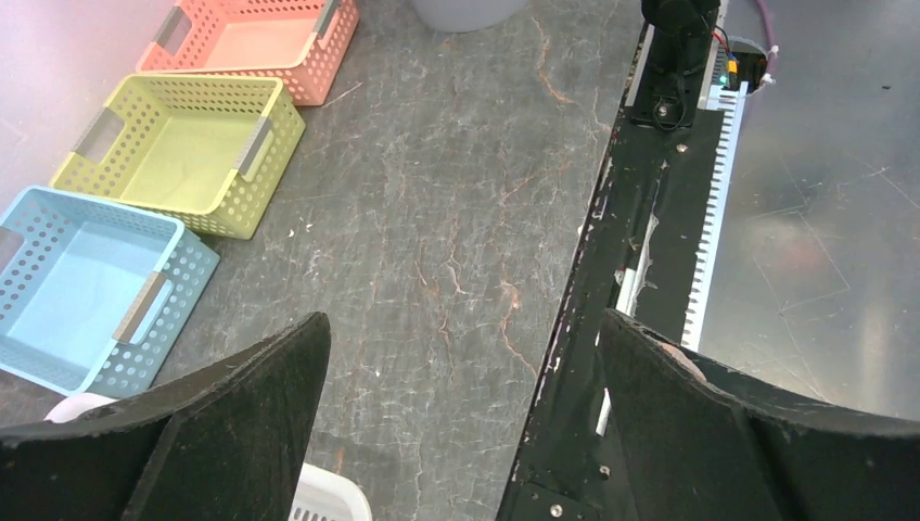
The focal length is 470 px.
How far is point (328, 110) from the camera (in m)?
0.68
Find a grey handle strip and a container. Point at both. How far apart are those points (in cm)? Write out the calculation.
Grey handle strip: at (126, 330), depth ~ 49.2 cm
Container: at (282, 38), depth ~ 77.2 cm
Difference across the image ~ 44.6 cm
Depth difference = 77.2 - 49.2 = 28.0 cm
Straight-line distance = sqrt(difference across the image**2 + depth difference**2) = sqrt(44.6**2 + 28.0**2) = 52.7 cm
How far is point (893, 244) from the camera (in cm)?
43.0
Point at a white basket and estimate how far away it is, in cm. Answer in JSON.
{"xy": [320, 487], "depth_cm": 35.4}
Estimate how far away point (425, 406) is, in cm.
46.6
